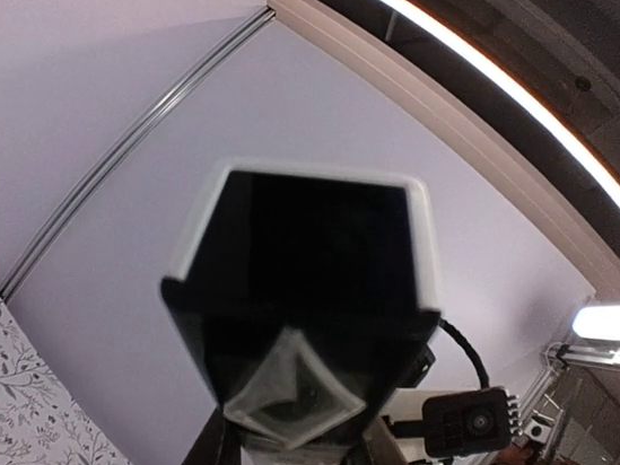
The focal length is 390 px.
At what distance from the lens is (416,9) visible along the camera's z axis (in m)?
1.77

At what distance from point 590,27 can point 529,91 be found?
59.7 cm

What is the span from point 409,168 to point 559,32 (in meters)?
1.73

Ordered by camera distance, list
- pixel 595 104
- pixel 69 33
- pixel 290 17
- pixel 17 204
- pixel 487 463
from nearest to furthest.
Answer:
pixel 69 33 < pixel 17 204 < pixel 487 463 < pixel 595 104 < pixel 290 17

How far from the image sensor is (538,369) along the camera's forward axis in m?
0.71

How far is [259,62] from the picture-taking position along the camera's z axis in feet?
2.71

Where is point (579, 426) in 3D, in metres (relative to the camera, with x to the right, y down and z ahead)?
(3.143, 2.251, 3.342)

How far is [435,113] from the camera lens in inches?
91.54

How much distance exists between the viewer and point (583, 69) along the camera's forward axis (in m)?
1.73

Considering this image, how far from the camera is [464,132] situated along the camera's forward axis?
229.3cm

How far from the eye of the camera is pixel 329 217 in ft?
0.18

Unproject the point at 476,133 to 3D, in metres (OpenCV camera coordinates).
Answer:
(1.072, -0.626, 2.272)

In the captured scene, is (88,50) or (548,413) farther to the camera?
(548,413)

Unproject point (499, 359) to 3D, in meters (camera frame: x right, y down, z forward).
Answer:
(0.401, 0.268, 0.719)

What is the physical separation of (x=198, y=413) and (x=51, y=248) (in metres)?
0.49

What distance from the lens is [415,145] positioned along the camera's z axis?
0.80 meters

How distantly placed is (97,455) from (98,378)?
0.19 meters

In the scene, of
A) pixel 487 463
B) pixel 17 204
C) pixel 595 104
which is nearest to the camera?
pixel 17 204

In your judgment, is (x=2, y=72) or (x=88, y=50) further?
(x=88, y=50)

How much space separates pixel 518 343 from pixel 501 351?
0.148ft

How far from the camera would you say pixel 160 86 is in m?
0.75

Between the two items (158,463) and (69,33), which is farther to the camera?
(158,463)

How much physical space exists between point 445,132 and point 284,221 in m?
2.52
